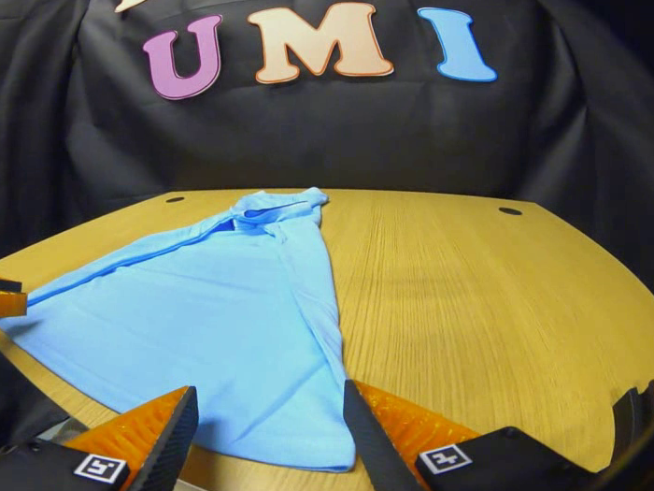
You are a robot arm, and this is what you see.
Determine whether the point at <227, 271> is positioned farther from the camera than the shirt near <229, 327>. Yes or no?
Yes.

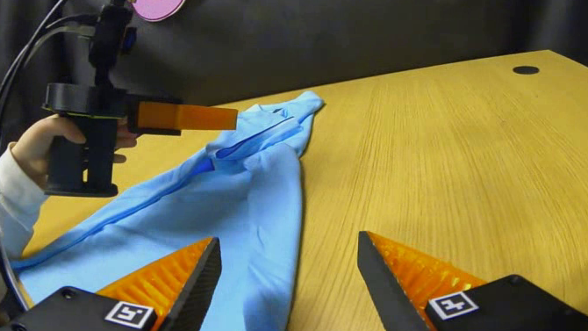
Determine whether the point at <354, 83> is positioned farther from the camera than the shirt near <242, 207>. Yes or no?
Yes.

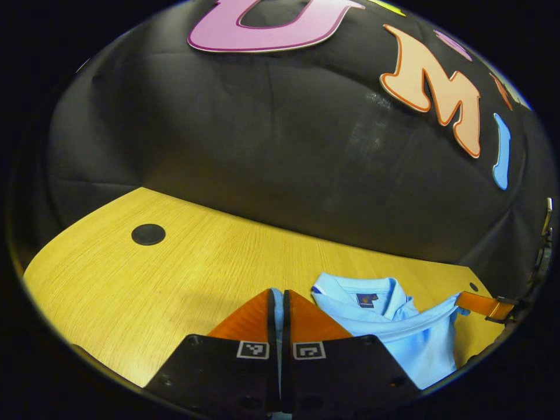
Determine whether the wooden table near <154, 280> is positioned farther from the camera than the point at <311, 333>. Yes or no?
Yes.

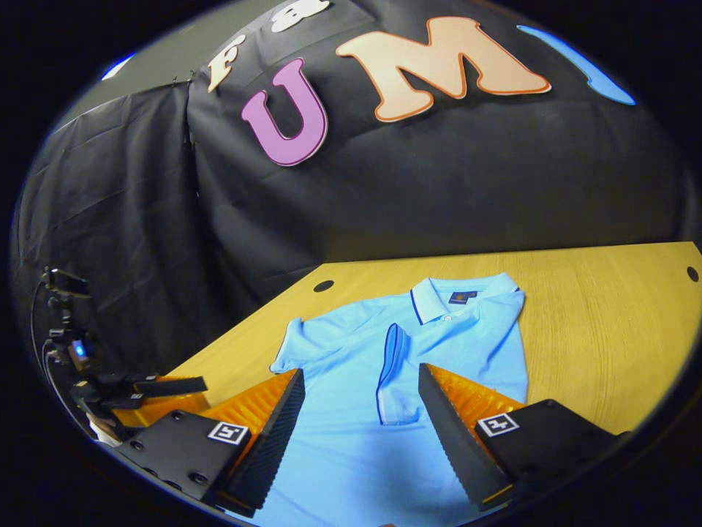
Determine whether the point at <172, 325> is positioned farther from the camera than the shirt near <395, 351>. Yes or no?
Yes.

